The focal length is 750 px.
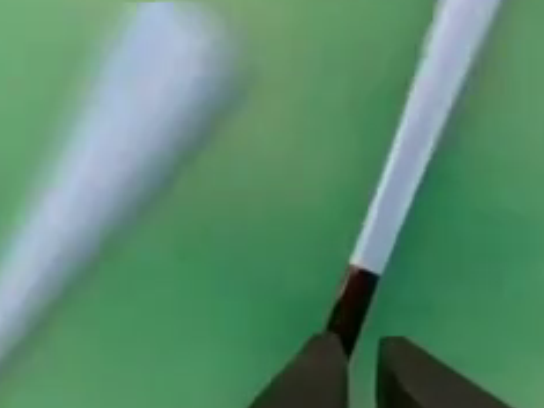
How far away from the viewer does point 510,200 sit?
0.345ft

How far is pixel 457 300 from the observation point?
4.23 inches

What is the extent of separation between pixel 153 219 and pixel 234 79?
24 millimetres

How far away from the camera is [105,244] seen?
0.114 metres

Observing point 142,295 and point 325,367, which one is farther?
point 142,295

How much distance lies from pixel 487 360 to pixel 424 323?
11mm

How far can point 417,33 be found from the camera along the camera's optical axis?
105 millimetres

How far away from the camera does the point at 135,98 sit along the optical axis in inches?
4.28

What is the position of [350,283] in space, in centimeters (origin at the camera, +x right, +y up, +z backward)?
(1.2, -1.2, -10.9)

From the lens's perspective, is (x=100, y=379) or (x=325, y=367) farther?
(x=100, y=379)

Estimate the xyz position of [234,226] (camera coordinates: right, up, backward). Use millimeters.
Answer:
(-5, -3, -111)

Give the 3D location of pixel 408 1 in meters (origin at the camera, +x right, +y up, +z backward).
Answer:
(0.019, 0.028, -0.105)

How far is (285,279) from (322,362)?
19 mm

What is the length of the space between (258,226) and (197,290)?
0.044 feet

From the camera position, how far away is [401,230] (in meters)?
0.108

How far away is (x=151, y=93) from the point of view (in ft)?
0.356

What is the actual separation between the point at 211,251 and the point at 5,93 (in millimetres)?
39

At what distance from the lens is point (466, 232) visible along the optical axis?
4.19 inches

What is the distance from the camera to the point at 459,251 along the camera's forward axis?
0.107 m
